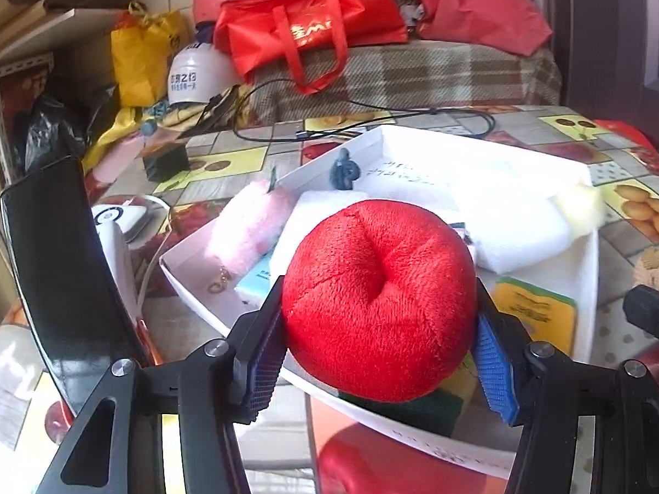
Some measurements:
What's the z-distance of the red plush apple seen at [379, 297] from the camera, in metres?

approximately 0.088 m

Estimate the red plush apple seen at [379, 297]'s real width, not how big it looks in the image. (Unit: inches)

approximately 2.2 in

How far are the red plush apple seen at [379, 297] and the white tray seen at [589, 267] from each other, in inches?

approximately 6.2 in

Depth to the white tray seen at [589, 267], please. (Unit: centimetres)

approximately 17.5 cm

